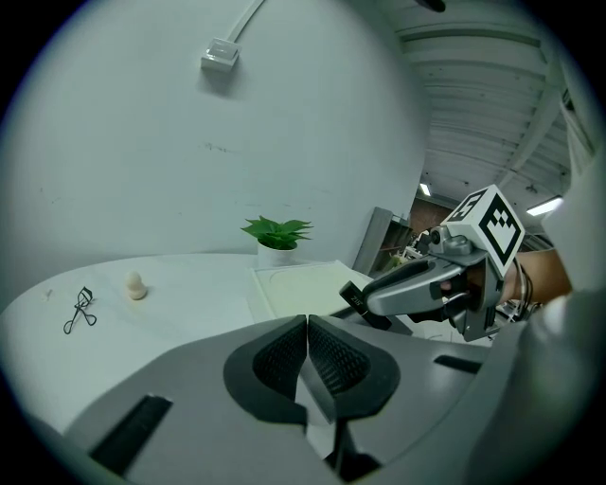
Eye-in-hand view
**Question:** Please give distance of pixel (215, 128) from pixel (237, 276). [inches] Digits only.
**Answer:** 15.9

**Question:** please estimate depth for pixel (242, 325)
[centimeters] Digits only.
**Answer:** 23.3

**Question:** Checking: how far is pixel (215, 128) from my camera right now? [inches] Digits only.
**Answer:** 11.0

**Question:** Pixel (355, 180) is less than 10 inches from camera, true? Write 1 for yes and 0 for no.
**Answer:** 0

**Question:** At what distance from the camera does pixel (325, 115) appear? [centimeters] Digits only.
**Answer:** 43.4

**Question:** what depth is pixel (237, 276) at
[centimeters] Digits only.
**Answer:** 35.5

